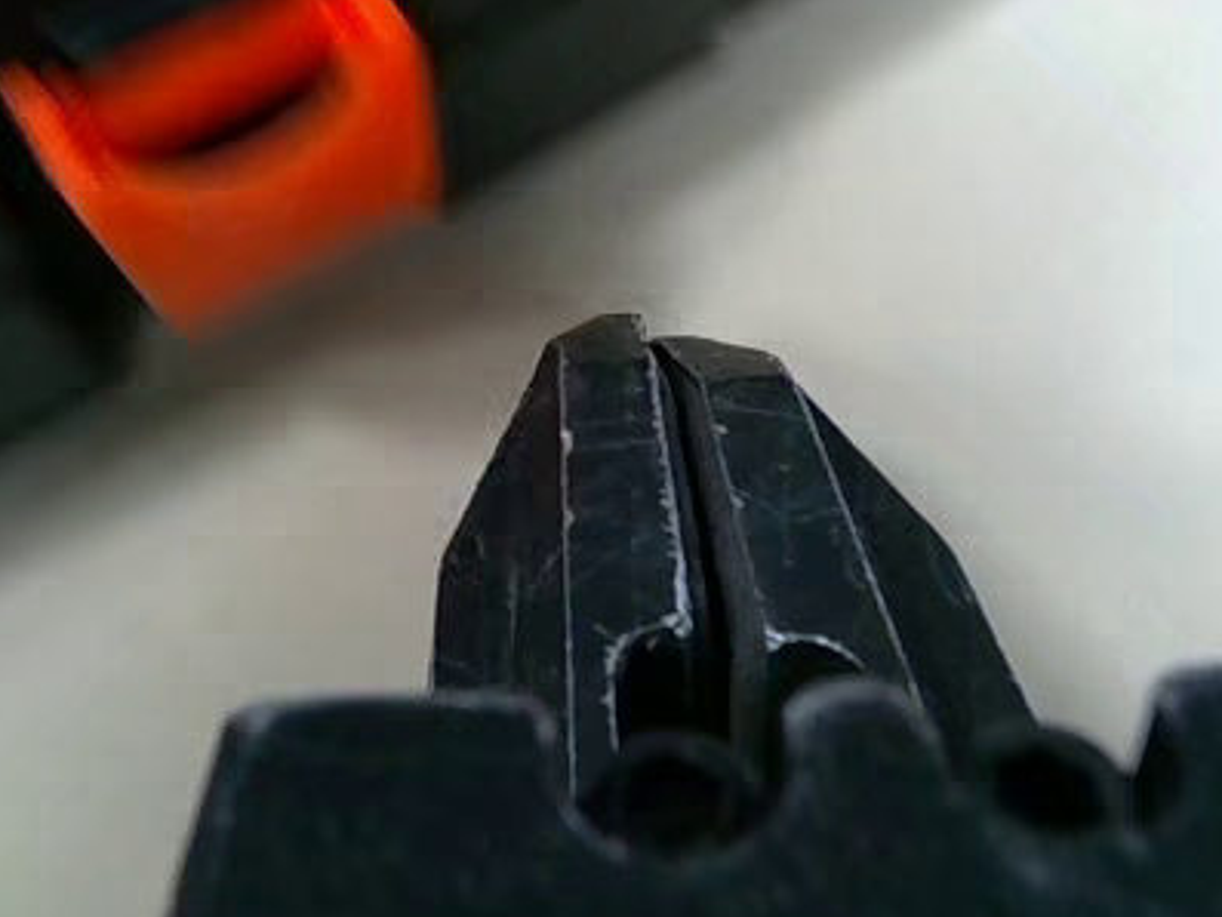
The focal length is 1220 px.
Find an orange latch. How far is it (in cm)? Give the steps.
Location: (207, 216)
Endpoints: (74, 211), (418, 39)
Apparent size = sqrt((418 - 74)^2 + (211 - 39)^2) = 385 px
True size ≈ 2.7 cm
Distance from the camera = focal length * true size / apparent size = 1220 * 2.7 / 385 = 8.6 cm
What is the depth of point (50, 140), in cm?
8.5
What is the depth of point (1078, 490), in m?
0.10
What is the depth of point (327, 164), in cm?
8.9
